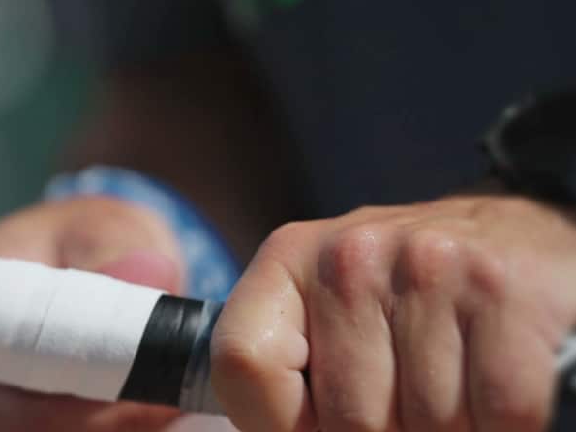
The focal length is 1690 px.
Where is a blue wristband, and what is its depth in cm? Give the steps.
Pixel: (177, 216)
Opposite edges: (84, 169), (237, 276)
Apparent size = √((237 − 84)² + (276 − 169)²) = 187 px
True size ≈ 5.8 cm
Depth = focal length × true size ÷ apparent size = 1690 × 5.8 ÷ 187 = 52.4 cm
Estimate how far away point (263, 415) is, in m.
0.379
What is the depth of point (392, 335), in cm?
38.6
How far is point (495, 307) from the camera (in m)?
0.405
